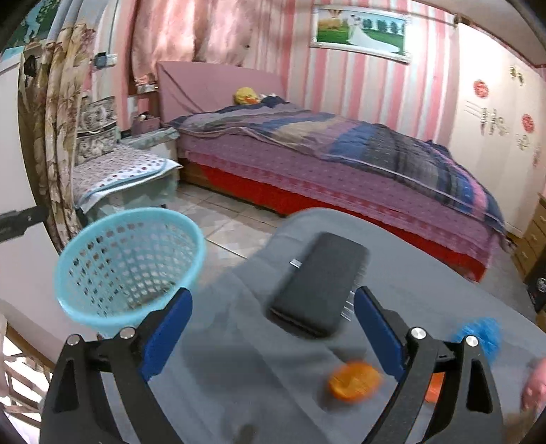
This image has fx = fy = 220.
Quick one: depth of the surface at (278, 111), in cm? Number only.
191.6
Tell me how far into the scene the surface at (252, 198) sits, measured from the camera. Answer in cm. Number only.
128.9
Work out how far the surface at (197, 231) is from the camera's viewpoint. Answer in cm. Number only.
30.3
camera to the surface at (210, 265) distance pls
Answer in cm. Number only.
92.2
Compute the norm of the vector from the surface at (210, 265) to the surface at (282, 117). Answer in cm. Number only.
117.5
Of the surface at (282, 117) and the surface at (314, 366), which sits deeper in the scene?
surface at (282, 117)
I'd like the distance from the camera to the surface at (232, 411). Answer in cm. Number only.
12.3
